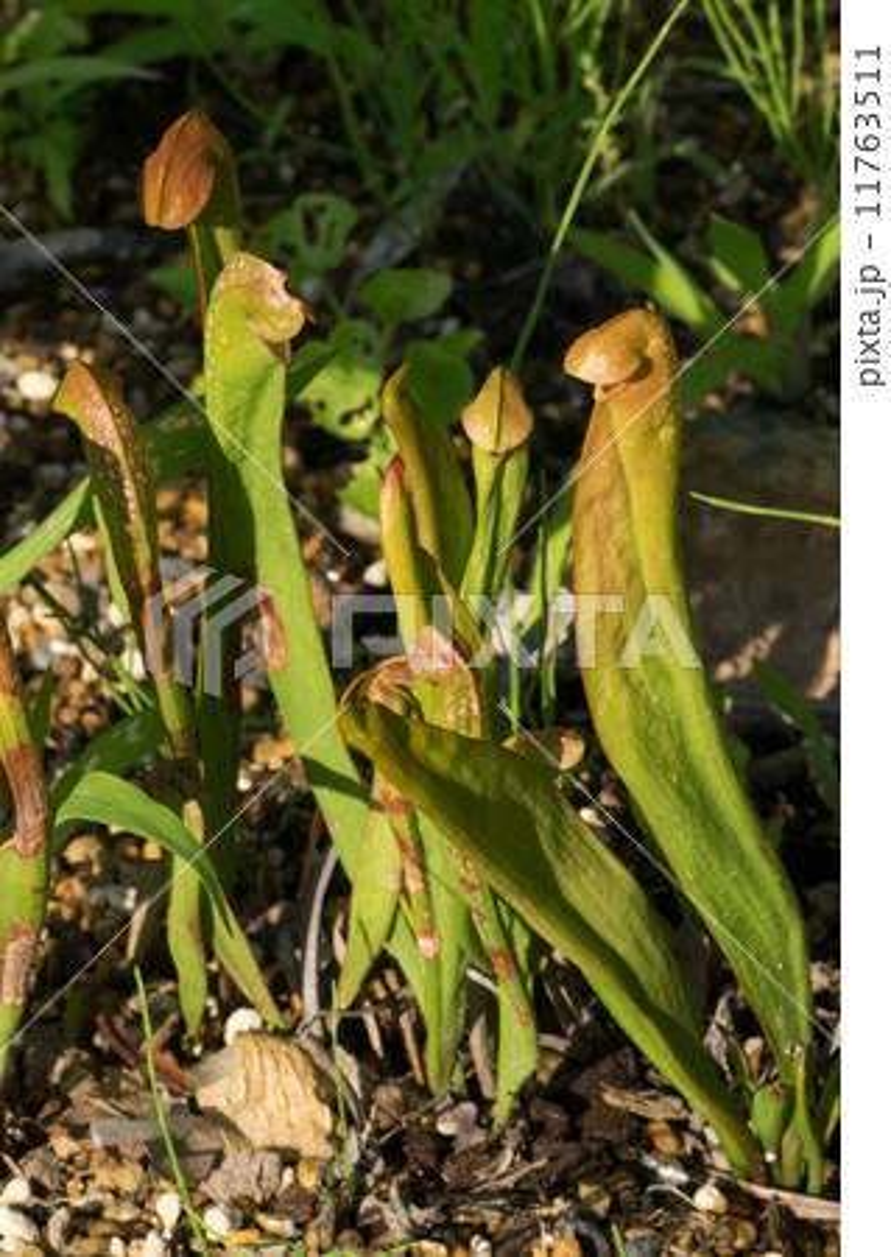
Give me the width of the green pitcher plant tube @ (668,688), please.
roughly 1.2 inches

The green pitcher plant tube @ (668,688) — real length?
roughly 9.2 inches

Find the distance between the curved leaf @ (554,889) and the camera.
roughly 27.5 inches

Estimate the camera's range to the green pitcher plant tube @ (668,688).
roughly 28.1 inches

